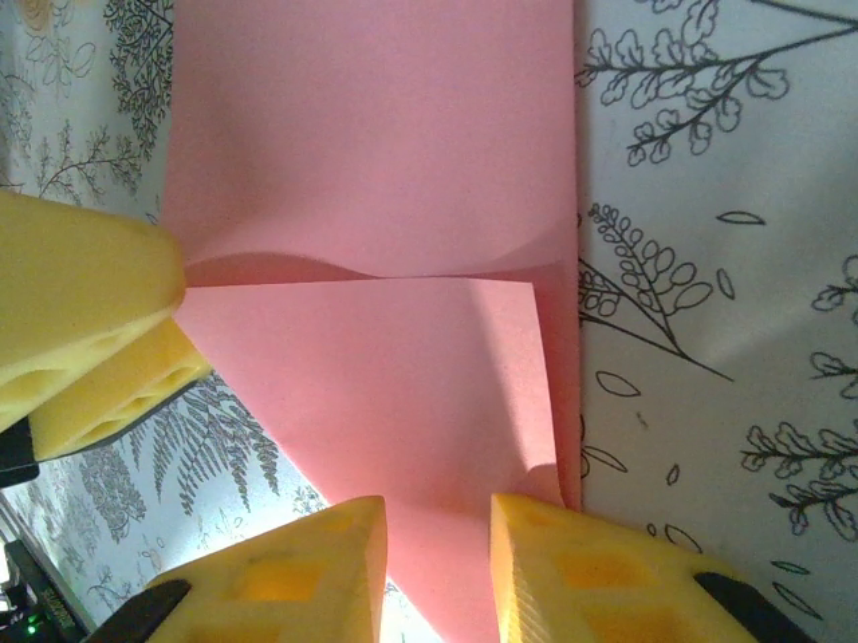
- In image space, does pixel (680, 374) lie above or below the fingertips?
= Above.
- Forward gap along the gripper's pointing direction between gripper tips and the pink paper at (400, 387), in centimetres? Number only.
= 1.4
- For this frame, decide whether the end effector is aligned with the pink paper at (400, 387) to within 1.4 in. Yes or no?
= Yes.
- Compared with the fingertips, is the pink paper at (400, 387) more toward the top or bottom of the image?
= Top.
